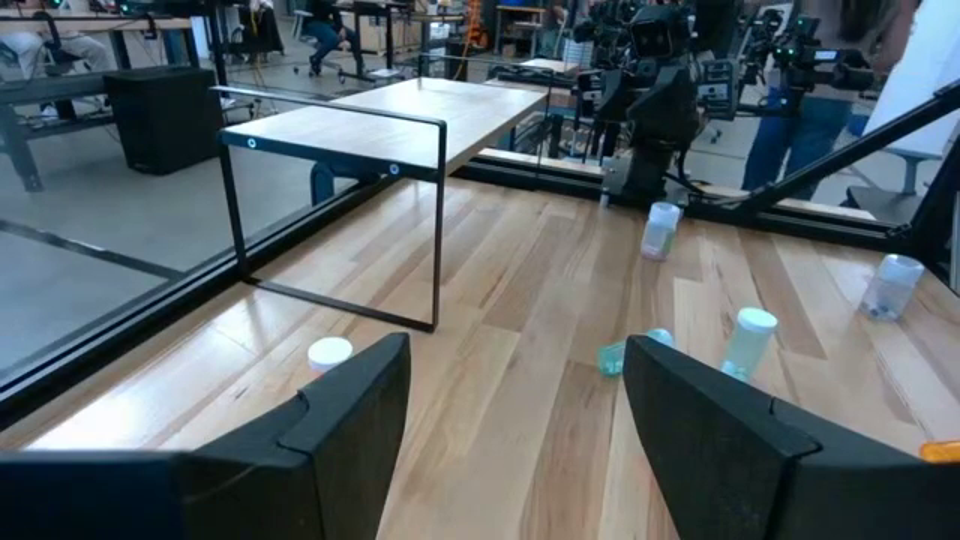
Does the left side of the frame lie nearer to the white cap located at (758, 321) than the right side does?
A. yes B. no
B
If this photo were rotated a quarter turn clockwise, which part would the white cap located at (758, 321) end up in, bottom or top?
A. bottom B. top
A
